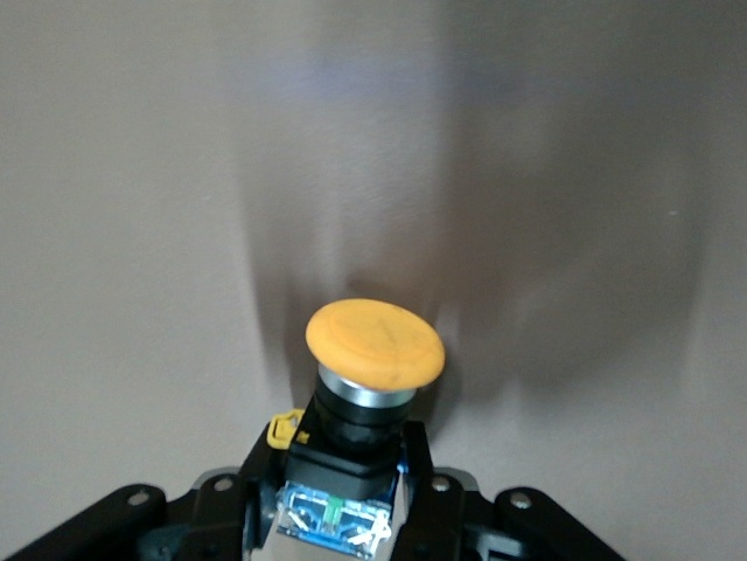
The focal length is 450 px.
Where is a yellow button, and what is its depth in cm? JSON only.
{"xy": [375, 344], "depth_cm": 11.8}
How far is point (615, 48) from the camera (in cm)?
11.1
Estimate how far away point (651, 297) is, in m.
0.130
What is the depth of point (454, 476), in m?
0.130
